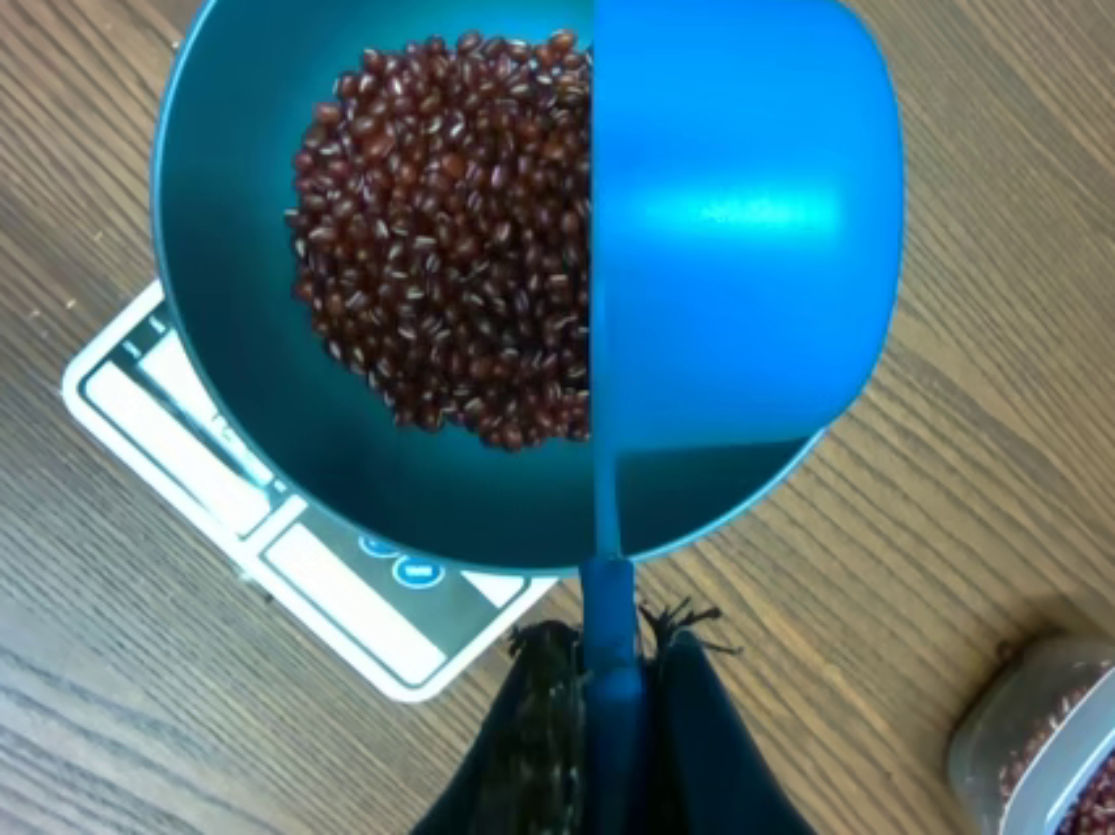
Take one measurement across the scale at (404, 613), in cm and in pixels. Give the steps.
Actual size ≈ 15.4 cm
Edge pixels: (84, 349), (484, 648)
Size in pixels = √((484 - 84)² + (648 - 349)²) = 499 px
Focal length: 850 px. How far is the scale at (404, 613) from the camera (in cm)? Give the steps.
Depth = focal length × actual size / size in pixels = 850 × 15.4 / 499 = 26.2 cm
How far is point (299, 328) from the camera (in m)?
0.229
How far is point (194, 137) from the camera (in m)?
0.186
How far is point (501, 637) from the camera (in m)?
0.297
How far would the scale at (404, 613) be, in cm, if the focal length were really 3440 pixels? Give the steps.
Depth = focal length × actual size / size in pixels = 3440 × 15.4 / 499 = 106.2 cm
